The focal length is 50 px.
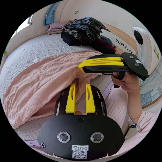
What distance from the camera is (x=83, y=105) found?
21.2 centimetres

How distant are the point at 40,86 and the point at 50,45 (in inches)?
22.56

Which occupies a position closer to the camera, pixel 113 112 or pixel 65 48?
pixel 113 112

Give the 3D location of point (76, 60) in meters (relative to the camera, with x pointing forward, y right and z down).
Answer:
(0.306, -0.039, -0.150)

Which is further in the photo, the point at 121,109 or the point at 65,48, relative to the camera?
the point at 65,48

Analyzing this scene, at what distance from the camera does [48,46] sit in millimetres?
396

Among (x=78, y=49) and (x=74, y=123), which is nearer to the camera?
(x=74, y=123)

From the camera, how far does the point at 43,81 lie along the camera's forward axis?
183 millimetres

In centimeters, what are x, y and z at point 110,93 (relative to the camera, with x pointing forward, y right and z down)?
(30.5, 20.7, 8.1)

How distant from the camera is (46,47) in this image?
0.379m

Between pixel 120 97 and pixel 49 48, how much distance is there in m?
0.772

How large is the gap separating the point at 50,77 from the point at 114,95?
15.78 inches

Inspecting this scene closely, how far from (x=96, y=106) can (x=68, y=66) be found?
0.856 ft

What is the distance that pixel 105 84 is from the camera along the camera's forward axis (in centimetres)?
31.7

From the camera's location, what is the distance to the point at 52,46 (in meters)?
0.416

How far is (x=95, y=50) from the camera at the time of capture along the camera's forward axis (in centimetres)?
63.0

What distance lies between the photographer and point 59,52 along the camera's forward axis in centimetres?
37.2
